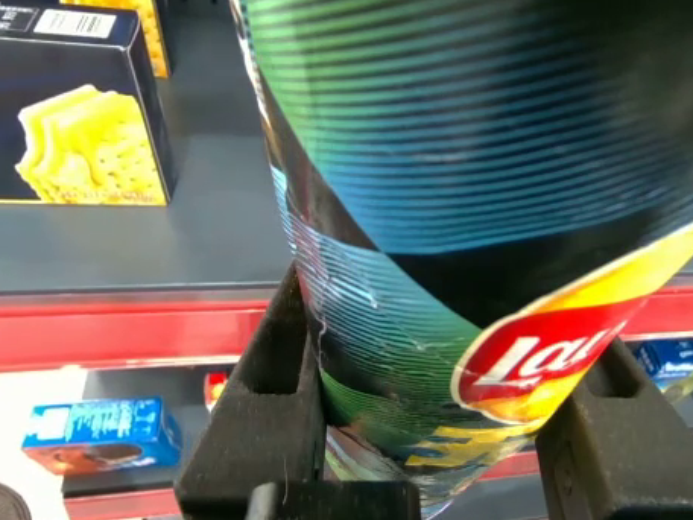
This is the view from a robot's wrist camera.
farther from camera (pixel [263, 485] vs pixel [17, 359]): Pixel [17, 359].
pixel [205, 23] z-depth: 429 mm.
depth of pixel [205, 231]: 297 mm.
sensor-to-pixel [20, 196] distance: 291 mm.
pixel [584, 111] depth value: 37 mm.
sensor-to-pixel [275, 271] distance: 284 mm.
